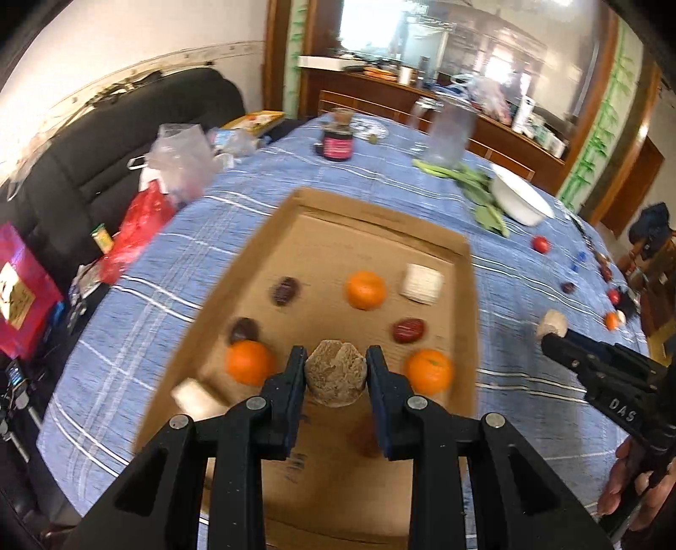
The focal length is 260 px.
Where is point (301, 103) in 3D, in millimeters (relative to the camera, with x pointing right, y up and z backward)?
(-176, 910, -1070)

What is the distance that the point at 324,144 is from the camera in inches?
15.17

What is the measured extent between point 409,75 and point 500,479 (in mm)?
1153

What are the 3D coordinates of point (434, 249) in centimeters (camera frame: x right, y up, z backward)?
(11.1, 4.0, -28.0)

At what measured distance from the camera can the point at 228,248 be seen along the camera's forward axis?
255 millimetres

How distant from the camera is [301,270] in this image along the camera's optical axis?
248 mm

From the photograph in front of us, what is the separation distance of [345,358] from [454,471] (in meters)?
0.066

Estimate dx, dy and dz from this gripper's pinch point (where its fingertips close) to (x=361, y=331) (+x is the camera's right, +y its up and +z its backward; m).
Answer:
(0.021, -0.004, -0.085)

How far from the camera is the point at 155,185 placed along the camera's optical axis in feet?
1.691

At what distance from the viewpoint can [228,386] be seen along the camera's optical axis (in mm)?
172

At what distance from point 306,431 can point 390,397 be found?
4.35 inches

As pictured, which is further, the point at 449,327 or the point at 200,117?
the point at 200,117

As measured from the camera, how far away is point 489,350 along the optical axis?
22.0 centimetres

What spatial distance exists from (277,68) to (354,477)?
159.6 centimetres

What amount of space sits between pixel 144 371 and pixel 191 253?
130 mm

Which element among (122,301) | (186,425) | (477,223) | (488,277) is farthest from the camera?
(477,223)

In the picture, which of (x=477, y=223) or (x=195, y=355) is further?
(x=477, y=223)

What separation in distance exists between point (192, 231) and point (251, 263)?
9.7 cm

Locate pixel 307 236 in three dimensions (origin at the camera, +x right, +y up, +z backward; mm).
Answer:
(-32, 52, -279)

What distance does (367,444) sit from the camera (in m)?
0.158

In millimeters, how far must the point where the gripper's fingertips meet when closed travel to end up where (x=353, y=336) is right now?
82

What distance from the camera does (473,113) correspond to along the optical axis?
1.093 feet

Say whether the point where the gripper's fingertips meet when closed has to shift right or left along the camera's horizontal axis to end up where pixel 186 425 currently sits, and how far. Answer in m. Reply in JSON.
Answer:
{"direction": "left", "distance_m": 0.044}

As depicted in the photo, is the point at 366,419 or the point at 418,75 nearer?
the point at 366,419

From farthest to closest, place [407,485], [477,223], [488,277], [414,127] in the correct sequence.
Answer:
[414,127]
[477,223]
[488,277]
[407,485]

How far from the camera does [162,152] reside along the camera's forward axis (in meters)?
0.497

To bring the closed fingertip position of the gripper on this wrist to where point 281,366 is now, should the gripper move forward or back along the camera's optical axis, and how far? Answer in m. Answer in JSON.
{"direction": "forward", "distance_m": 0.058}
